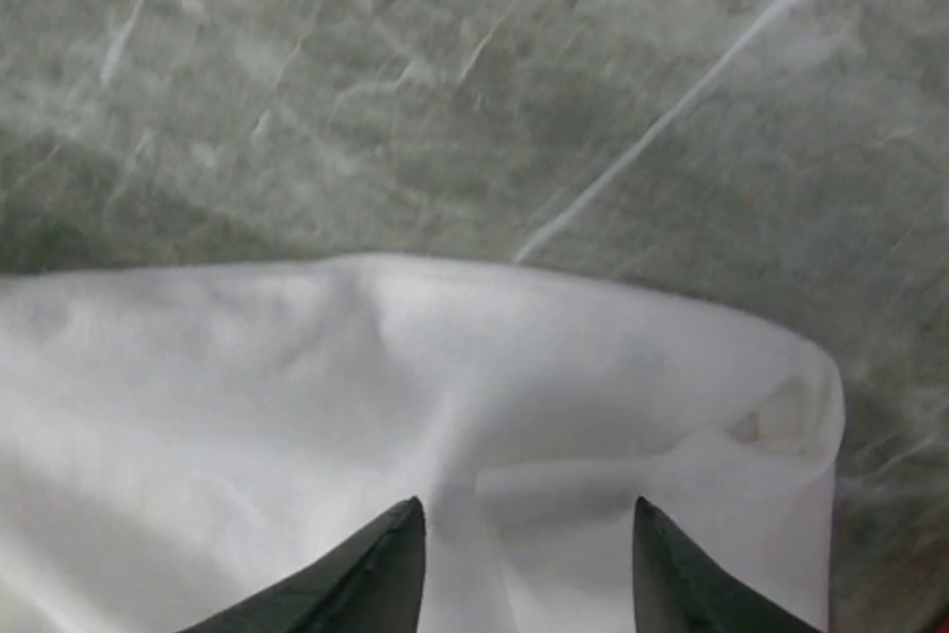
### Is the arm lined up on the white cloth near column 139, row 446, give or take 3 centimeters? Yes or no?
no

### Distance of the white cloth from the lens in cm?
15.6

